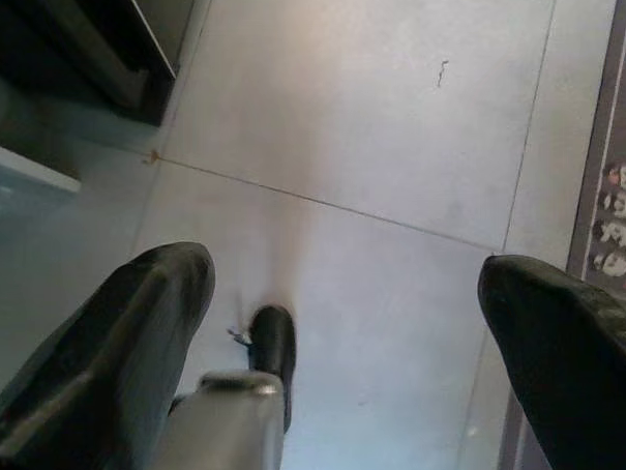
In camera coordinates, the spot at pixel (429, 266) has a depth of 0.68 m.
From the lens, the spot at pixel (484, 395) is about 0.68 m away.
The segment joining the spot at pixel (429, 266) and the spot at pixel (263, 316) has a length of 0.28 m.
Taking depth into account, the spot at pixel (542, 149) and the spot at pixel (506, 15) are 0.25 m apart.
The spot at pixel (263, 316) appears at a camera distance of 0.65 m.
The spot at pixel (542, 149) is at a depth of 0.73 m.
